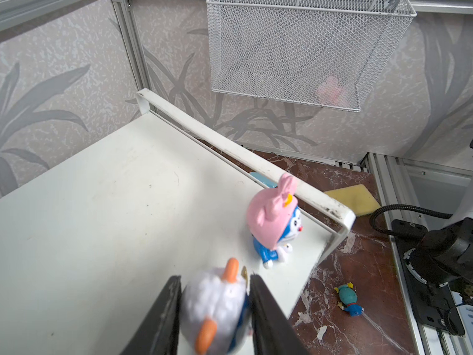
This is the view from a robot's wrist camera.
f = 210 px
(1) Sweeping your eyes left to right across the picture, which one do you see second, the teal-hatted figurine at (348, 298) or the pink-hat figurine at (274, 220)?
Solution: The teal-hatted figurine.
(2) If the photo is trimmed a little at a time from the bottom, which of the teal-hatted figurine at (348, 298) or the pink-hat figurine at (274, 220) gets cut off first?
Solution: The teal-hatted figurine.
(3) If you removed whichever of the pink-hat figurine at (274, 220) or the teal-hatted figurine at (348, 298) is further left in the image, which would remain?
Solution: The teal-hatted figurine.
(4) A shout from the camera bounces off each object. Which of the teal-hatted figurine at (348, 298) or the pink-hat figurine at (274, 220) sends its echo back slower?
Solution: The teal-hatted figurine.
